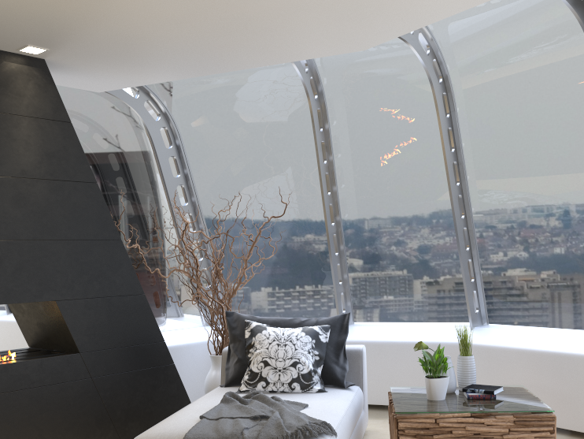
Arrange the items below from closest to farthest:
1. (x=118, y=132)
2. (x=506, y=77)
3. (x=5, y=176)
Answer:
(x=5, y=176), (x=506, y=77), (x=118, y=132)

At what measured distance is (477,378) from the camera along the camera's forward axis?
5.88 meters

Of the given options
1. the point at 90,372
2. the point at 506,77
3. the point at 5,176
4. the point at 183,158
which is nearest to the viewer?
the point at 5,176

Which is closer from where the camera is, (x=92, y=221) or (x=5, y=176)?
(x=5, y=176)

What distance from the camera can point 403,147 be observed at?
6334 millimetres

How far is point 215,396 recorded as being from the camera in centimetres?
488

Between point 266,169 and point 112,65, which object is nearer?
point 112,65

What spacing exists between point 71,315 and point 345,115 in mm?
3016

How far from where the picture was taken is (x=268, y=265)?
7114 millimetres

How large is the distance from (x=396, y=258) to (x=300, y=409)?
2.62 m

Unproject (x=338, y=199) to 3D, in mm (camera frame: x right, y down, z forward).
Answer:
(437, -193, 6663)

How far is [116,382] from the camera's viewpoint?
5.31 meters

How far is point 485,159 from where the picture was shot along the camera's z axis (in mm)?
5970

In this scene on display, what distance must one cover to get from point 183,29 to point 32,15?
0.92m

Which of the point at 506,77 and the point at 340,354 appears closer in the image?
the point at 340,354

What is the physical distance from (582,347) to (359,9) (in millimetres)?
2979

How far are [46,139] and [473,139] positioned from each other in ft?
11.3

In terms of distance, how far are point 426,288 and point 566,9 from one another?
2.74 meters

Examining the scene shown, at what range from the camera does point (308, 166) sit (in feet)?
22.0

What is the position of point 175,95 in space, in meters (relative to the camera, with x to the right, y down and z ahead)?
(-1.13, -1.20, 6.84)

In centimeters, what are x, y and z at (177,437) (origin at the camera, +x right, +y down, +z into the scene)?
(-64, 122, 386)

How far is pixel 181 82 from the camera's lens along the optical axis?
6.68 m

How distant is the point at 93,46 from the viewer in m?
4.82
